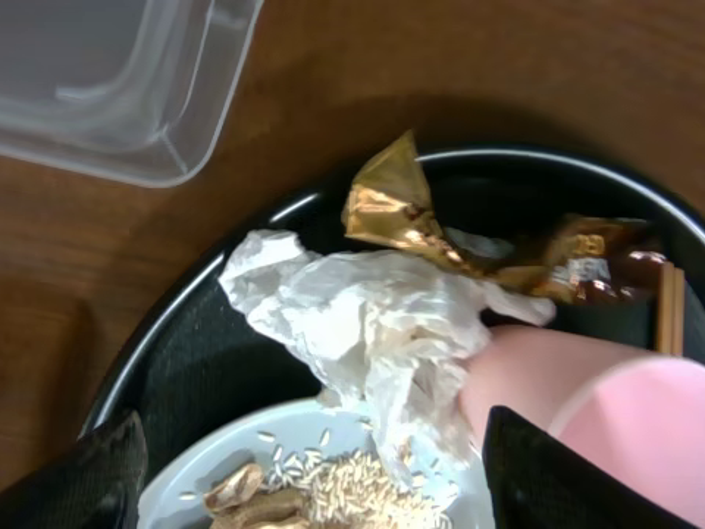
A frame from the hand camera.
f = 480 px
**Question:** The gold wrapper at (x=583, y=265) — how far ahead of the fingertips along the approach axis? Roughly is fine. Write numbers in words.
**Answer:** Five inches.

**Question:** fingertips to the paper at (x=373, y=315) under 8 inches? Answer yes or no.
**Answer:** Yes.

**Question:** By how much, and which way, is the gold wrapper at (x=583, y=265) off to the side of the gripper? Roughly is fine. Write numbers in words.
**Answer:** Right five inches.

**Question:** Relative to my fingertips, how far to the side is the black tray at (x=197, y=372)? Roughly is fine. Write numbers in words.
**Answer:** Left two inches.

